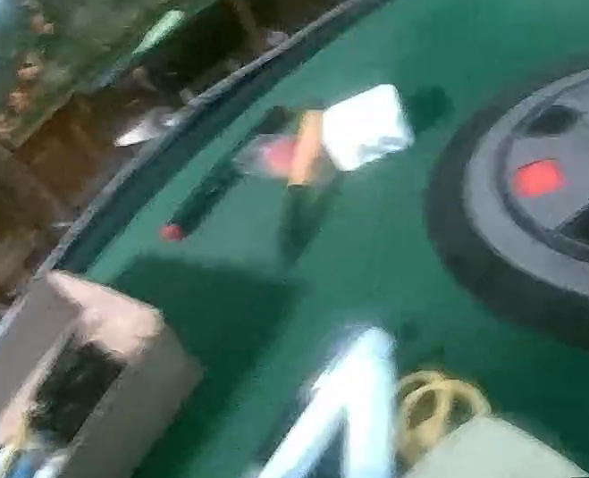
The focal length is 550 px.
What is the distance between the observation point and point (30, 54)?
270.3 cm

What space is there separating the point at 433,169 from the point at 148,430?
0.189 meters

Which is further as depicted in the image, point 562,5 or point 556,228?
point 562,5

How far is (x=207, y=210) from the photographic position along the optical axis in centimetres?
39.0

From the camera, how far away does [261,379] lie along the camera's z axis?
231 millimetres

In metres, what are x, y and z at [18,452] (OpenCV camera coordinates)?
(-0.172, 0.112, 0.282)

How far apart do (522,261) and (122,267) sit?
0.305 m

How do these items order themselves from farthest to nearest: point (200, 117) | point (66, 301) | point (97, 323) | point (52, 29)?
point (52, 29), point (200, 117), point (66, 301), point (97, 323)

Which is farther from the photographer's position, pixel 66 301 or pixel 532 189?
pixel 66 301

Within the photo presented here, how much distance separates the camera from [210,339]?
0.274m

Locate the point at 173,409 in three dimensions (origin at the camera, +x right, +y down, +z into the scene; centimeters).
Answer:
(-5.7, 7.4, 23.9)

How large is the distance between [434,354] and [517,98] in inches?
7.05

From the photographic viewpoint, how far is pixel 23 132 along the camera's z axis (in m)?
2.751

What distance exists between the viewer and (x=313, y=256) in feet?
0.907

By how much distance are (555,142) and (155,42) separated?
1.746 metres

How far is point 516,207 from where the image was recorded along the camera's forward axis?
22.3 cm

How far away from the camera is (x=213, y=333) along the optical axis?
0.276 metres

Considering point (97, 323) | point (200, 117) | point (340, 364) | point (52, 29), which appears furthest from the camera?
point (52, 29)

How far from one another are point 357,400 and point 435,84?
25.4 cm

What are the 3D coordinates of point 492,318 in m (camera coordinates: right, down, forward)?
(0.070, 0.028, 0.187)

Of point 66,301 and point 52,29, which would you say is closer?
point 66,301

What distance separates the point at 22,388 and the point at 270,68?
0.391 meters

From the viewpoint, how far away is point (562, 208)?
20.8cm
